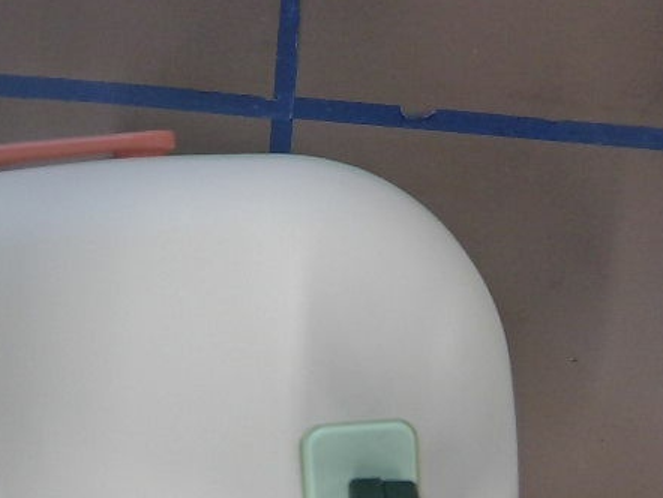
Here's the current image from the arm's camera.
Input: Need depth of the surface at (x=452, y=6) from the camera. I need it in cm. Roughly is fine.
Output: 32 centimeters
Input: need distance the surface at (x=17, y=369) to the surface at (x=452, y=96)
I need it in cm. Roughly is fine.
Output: 23 centimeters
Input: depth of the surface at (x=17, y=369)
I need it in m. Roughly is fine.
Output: 0.15 meters
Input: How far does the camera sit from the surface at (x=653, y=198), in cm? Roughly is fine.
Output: 33 centimeters
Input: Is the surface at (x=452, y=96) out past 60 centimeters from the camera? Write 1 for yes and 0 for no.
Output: 0
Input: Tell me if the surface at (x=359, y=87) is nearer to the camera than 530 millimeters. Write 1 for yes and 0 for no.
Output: 1
